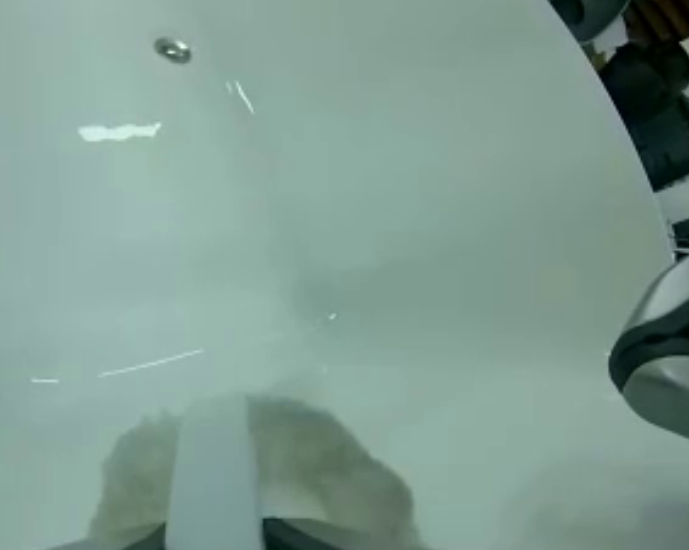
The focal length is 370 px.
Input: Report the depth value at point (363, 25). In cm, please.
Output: 54.0 cm.
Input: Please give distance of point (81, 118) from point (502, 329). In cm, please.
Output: 60.2 cm.
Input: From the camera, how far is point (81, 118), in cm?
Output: 39.0 cm.
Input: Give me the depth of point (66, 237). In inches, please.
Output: 12.9 in.
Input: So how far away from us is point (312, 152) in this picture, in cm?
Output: 59.1 cm.
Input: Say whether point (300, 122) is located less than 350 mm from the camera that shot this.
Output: Nope.
